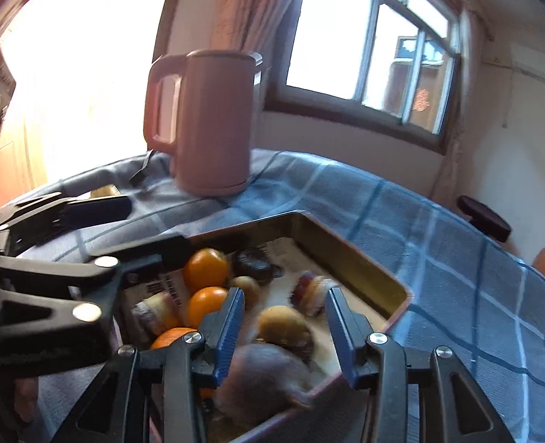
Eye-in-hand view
[request] The brown fruit at (284, 326) to the blurred purple-brown fruit at (266, 381), how far, in centimetres?
[reply] 3.8 centimeters
[request] The surface at (315, 86) to the surface at (116, 82), how far, in centimetres?
[reply] 102.2 centimeters
[request] The surface at (395, 118) to the surface at (319, 388), how far, in centimetres?
[reply] 177.6 centimeters
[request] The surface at (349, 324) to the surface at (450, 160), how far, in centimetres?
[reply] 235.6 centimeters
[request] Find which of the surface at (315, 86) and the brown fruit at (284, 326) lies farther from the camera.
[reply] the surface at (315, 86)
[request] Guess how far the blurred purple-brown fruit at (266, 381) is from the lens. Report lengths in centimetres.
[reply] 8.3 centimeters
